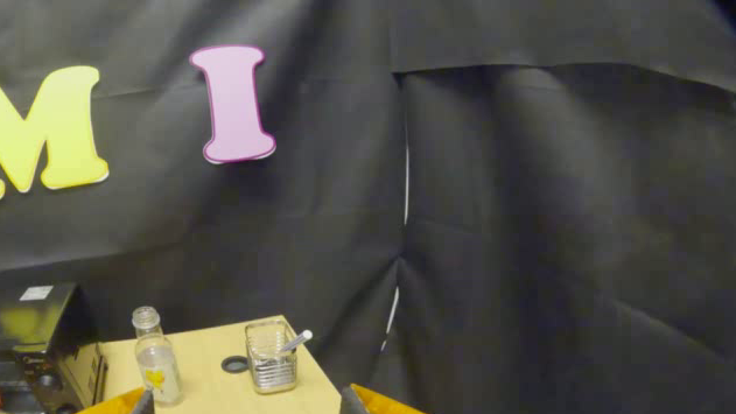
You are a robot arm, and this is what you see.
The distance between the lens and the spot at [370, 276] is 41.3 inches.
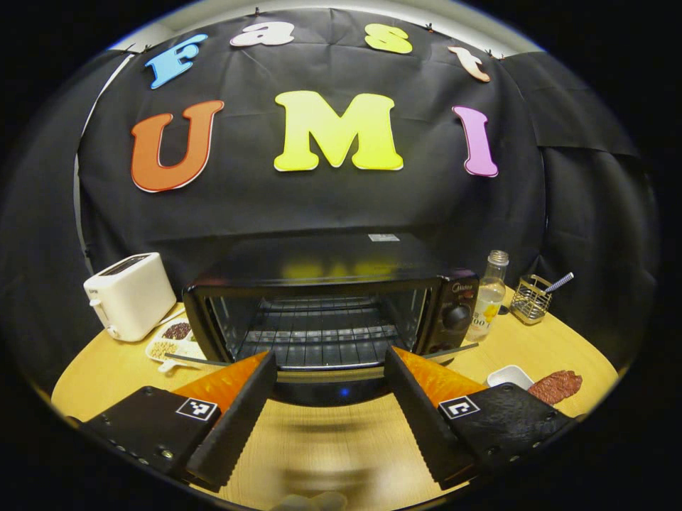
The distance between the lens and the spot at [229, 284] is 7.6 inches.
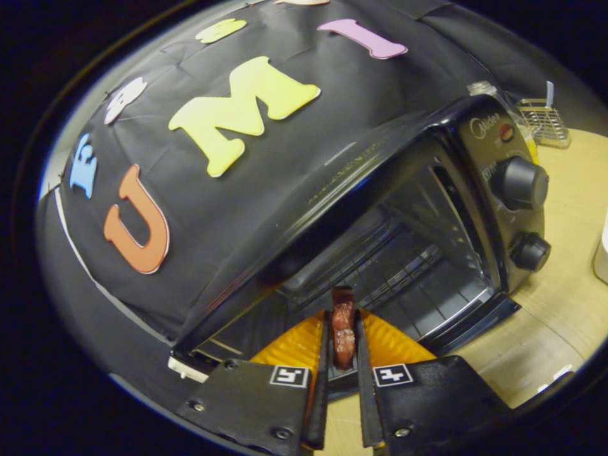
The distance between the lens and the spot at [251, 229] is 19.3 inches.
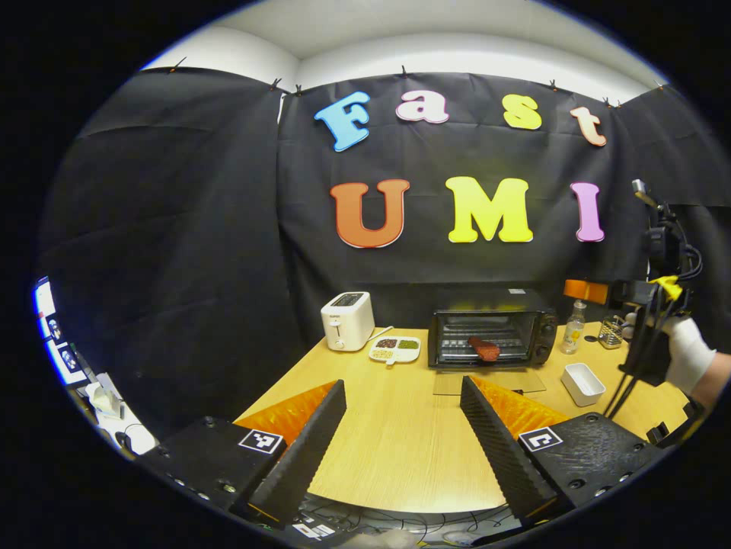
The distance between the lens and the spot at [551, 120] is 24.0 inches.
